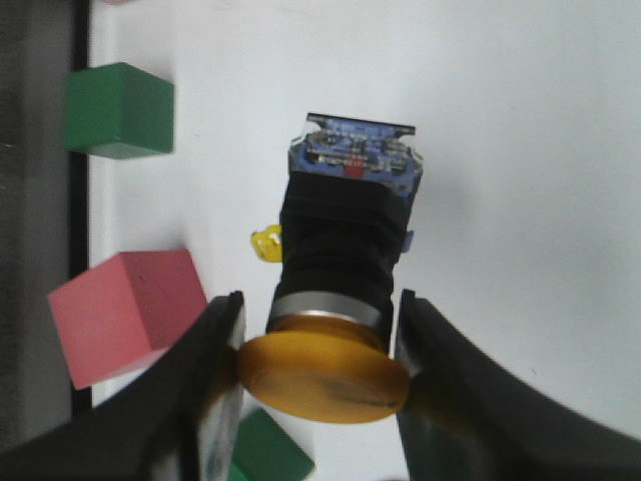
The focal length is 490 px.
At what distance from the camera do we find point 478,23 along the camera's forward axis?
9.91 inches

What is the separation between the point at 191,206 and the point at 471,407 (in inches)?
10.60

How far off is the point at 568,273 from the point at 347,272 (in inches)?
6.38

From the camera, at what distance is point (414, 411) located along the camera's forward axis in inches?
3.82

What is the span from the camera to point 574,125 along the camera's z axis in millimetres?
231

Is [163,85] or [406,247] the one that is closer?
[406,247]

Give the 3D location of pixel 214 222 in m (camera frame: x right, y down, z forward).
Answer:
(-0.066, 0.002, 0.308)

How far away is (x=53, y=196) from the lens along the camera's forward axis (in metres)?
0.32

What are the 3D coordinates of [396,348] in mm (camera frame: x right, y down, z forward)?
(17, 28, 109)

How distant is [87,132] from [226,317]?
8.96 inches

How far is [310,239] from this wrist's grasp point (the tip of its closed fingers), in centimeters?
2.8

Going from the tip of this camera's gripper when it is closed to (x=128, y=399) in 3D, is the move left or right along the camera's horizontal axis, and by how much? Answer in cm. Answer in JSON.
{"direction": "left", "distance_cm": 2.7}

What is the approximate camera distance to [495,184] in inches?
9.61

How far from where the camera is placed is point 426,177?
25.8 cm

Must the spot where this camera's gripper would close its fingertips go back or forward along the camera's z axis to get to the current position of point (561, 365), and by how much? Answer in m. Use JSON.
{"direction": "forward", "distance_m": 0.114}

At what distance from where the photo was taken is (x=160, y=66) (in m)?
0.33

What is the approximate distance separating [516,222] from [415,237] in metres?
0.05

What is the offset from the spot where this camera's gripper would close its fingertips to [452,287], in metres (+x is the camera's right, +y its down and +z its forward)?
(0.067, 0.001, 0.135)

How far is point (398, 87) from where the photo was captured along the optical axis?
0.27 metres

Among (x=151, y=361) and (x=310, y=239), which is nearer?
(x=310, y=239)

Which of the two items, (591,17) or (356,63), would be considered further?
(356,63)

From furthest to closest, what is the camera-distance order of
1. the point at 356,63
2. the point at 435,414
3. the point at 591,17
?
1. the point at 356,63
2. the point at 591,17
3. the point at 435,414

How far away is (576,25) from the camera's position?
23.4 cm

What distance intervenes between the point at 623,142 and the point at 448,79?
86 millimetres

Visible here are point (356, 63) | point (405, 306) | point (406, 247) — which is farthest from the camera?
point (356, 63)

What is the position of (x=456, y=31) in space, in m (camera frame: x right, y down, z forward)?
(0.070, -0.097, 0.256)

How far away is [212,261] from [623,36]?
24.5 centimetres
